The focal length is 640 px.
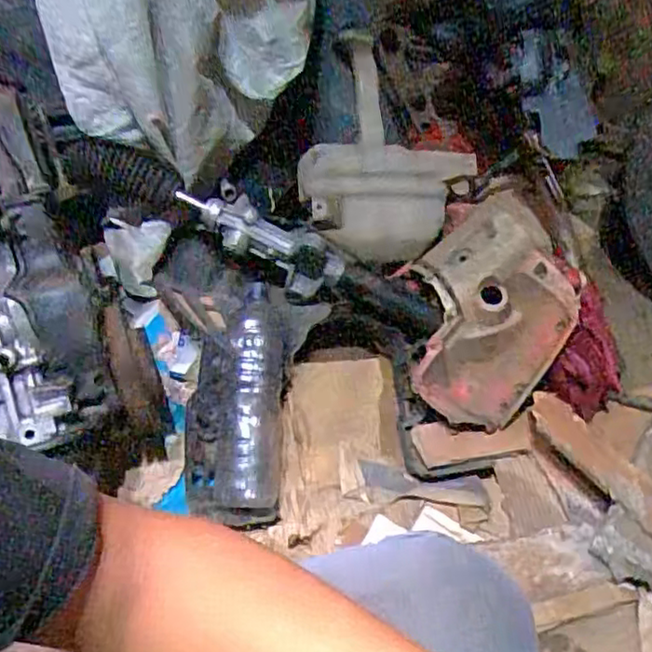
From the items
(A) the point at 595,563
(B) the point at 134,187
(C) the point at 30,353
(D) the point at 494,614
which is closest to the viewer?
(D) the point at 494,614

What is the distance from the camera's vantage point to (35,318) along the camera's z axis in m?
0.688

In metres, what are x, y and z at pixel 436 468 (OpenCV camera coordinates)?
(0.159, 0.207, 0.929)

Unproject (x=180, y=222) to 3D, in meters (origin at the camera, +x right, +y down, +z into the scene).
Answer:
(-0.218, -0.155, 0.963)

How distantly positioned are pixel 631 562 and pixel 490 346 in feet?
1.117

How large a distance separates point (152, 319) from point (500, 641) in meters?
0.774

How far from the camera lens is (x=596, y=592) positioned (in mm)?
822

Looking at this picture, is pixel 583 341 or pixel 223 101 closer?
pixel 223 101

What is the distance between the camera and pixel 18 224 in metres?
0.698

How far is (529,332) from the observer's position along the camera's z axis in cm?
97.7

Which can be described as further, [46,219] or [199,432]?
[199,432]

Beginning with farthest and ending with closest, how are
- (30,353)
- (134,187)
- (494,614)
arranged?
1. (134,187)
2. (30,353)
3. (494,614)

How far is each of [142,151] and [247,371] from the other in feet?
1.092

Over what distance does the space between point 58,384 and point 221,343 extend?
24.3 centimetres

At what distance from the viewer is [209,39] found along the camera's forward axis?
78.8cm

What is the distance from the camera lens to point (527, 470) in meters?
0.944

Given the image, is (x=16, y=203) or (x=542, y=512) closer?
(x=16, y=203)

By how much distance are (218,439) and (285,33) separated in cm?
50.4

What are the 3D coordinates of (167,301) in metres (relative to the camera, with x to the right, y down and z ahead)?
(-0.252, -0.039, 1.021)

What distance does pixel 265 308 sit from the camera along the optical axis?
38.70 inches

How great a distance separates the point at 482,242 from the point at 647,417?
0.372 m

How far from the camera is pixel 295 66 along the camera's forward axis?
843 mm

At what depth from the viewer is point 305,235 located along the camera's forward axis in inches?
37.65
